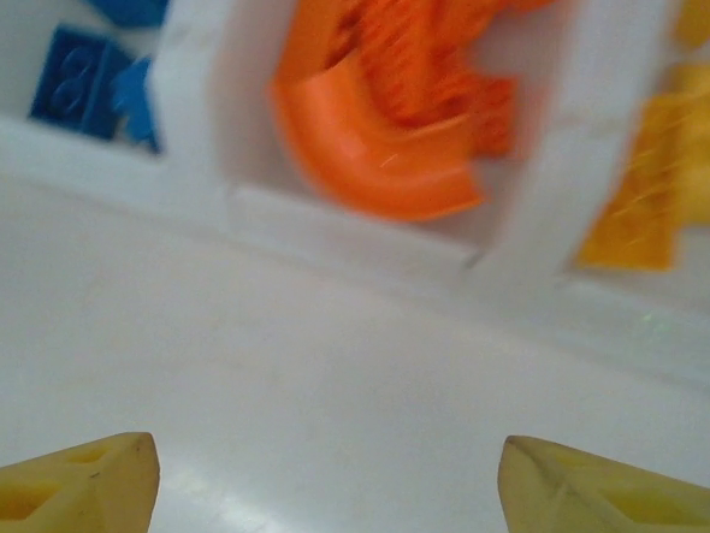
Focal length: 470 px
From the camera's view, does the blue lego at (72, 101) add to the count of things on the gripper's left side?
yes
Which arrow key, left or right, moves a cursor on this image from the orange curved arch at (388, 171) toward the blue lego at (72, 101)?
left
